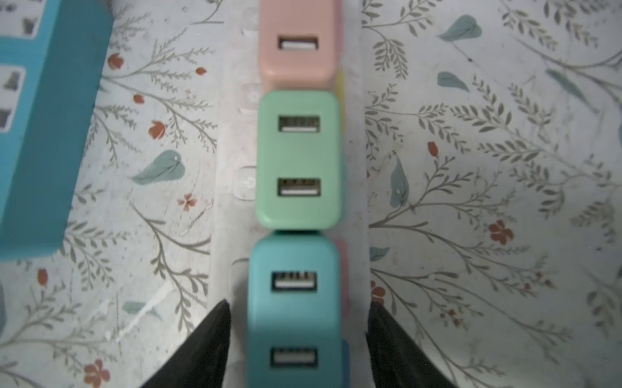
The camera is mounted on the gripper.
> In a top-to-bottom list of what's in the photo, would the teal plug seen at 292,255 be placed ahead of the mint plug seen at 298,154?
No
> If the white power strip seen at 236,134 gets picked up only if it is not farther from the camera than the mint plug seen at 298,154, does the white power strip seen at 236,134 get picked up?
No
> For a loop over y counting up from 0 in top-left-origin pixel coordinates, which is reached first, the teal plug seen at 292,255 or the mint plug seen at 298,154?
The mint plug
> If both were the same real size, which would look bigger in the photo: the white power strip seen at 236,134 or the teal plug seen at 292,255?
The teal plug
